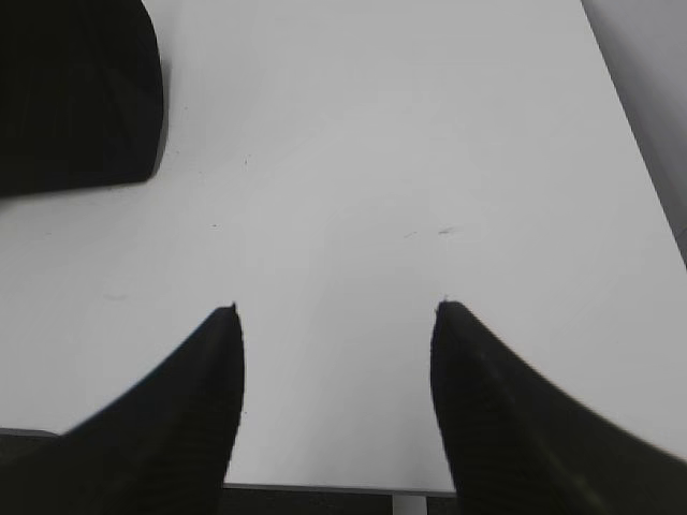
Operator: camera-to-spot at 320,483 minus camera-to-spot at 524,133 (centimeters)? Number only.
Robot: -15.4
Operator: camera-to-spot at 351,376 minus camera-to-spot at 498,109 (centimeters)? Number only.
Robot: -13.5
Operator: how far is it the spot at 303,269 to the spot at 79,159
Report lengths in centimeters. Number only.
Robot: 18.1
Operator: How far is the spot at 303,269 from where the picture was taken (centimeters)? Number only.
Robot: 38.0
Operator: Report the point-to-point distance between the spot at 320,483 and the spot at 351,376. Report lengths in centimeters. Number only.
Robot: 6.5
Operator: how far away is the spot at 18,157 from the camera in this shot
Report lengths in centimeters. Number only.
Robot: 37.3
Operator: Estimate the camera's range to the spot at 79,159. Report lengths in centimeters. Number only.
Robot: 38.6
